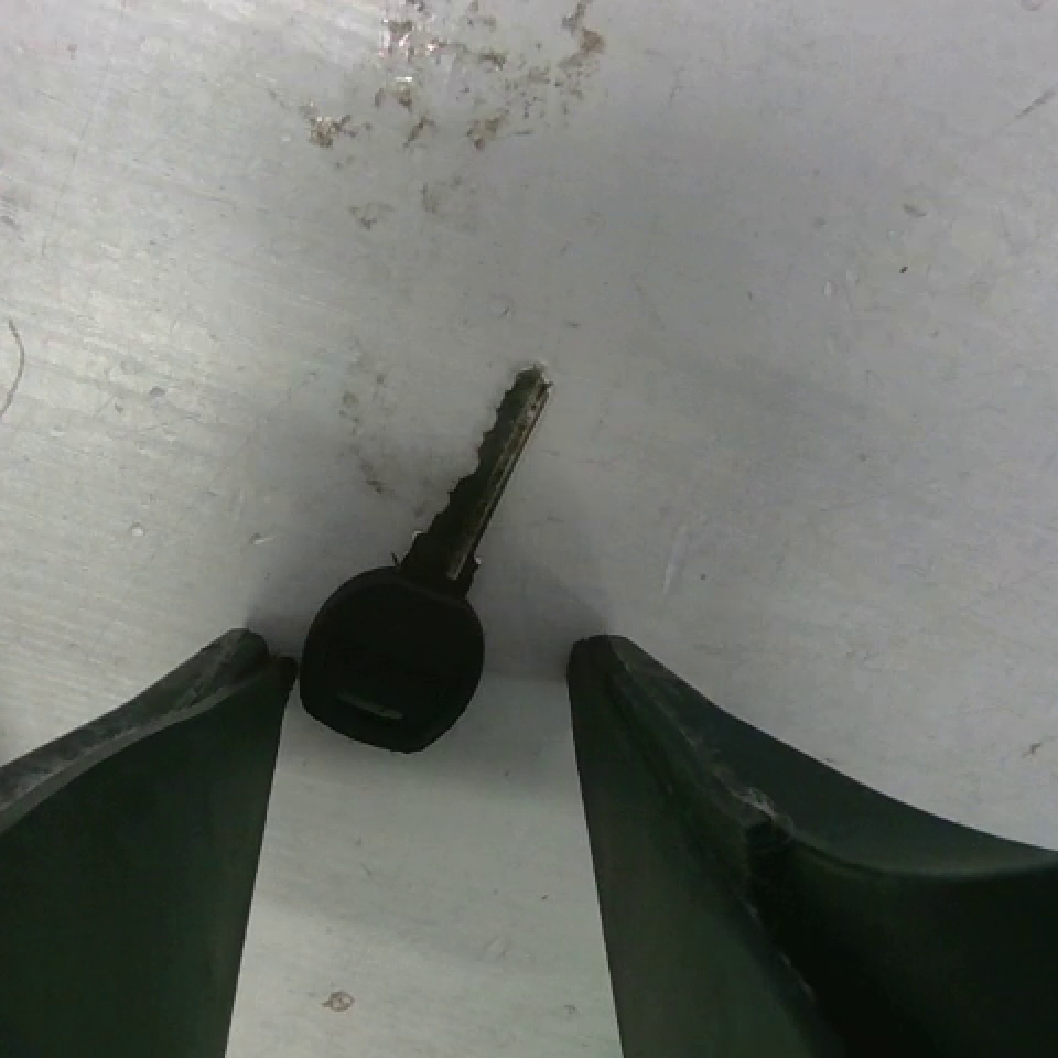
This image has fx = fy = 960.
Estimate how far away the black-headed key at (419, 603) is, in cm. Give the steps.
Physical size ≈ 6.0 cm
Edge pixels: (353, 736), (537, 368)
Apparent size = √((537 - 353)² + (736 - 368)²) = 411 px
Depth = focal length · physical size / apparent size = 960 · 6.0 / 411 = 14.0 cm
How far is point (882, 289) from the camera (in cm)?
12.7
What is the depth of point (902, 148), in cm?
12.0
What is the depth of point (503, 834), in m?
0.164
